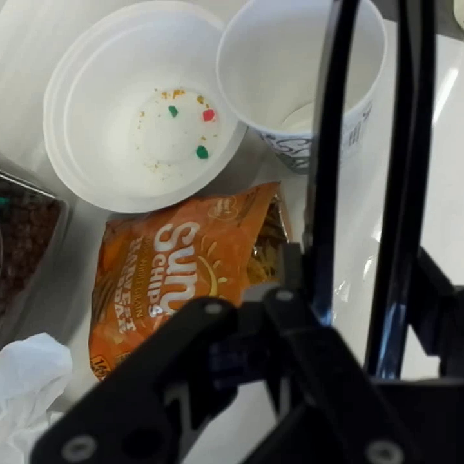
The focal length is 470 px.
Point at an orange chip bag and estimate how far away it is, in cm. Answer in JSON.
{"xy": [190, 252], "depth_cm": 27.0}
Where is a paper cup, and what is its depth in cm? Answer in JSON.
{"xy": [270, 49], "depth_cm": 28.5}
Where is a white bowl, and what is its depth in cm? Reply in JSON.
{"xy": [121, 147], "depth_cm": 38.2}
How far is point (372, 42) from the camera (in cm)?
24.0
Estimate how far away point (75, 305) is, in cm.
37.3
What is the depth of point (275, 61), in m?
0.296
